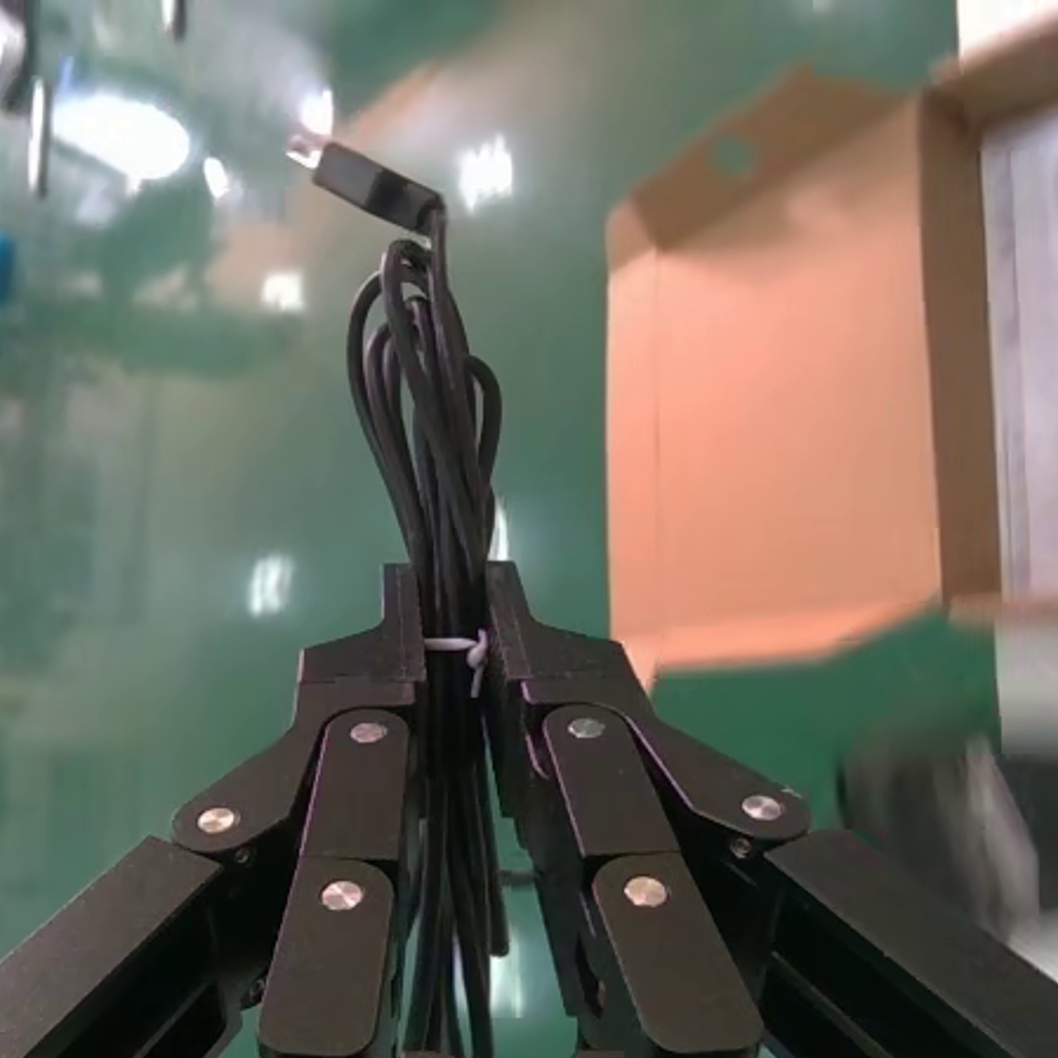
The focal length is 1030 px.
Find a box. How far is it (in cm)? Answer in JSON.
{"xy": [807, 519], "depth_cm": 47.7}
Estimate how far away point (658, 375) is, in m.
0.562
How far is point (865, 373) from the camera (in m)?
0.459
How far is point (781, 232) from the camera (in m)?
0.500
